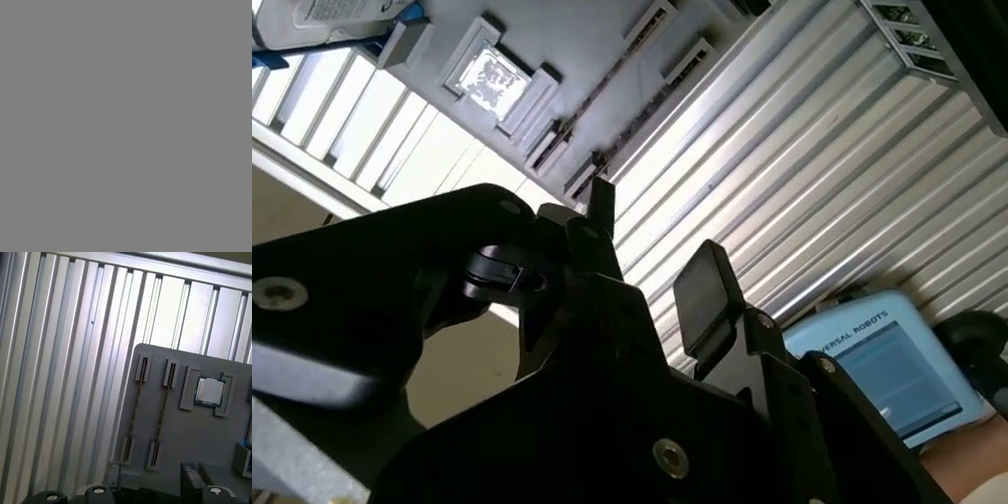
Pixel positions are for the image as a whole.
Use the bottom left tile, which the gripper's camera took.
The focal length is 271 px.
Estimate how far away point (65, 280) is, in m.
0.364
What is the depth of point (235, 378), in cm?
34.8
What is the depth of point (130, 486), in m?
0.342
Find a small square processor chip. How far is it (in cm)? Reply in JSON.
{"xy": [209, 390], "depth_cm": 34.8}
